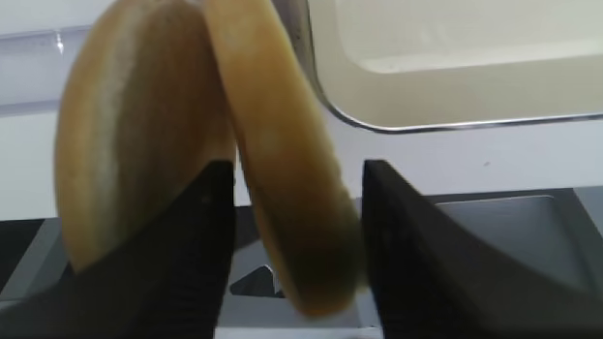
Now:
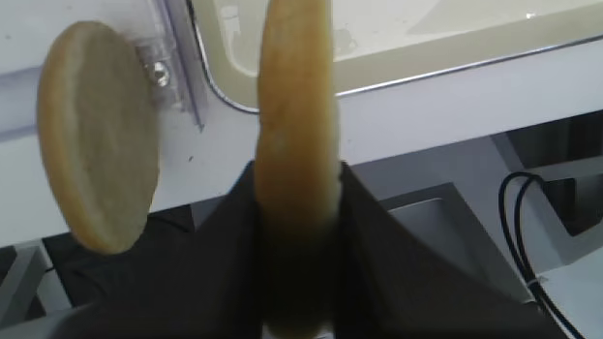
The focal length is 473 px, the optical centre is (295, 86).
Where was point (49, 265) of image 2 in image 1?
hidden
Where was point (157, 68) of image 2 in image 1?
hidden
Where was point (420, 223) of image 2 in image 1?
[521, 222]
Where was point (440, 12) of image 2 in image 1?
out of view
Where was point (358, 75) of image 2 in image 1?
[526, 89]
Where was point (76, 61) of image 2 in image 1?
[122, 68]
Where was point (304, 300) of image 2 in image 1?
moved
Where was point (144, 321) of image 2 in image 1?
on the gripper
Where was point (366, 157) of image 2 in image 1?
[500, 184]
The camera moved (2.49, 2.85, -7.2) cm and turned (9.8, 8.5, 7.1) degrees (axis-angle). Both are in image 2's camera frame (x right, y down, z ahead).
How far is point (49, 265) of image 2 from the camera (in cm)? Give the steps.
In image 1: hidden, so can't triangulate
Depth by eye ≈ 115.1 cm
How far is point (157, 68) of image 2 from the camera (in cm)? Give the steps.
In image 1: hidden, so can't triangulate
Depth by eye ≈ 24.8 cm
